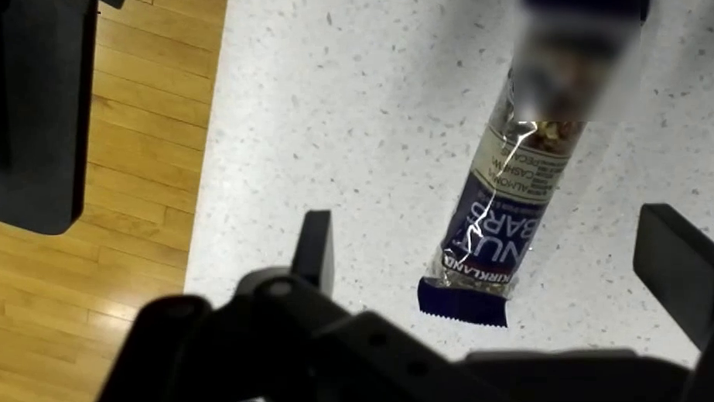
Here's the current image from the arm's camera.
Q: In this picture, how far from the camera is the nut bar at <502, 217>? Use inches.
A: 9.1 in
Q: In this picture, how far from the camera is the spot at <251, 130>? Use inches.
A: 9.7 in
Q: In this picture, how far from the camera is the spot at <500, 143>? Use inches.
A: 8.7 in
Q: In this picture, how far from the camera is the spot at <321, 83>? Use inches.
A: 9.1 in
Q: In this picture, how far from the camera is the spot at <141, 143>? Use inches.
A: 53.7 in
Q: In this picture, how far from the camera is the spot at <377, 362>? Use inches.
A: 3.5 in
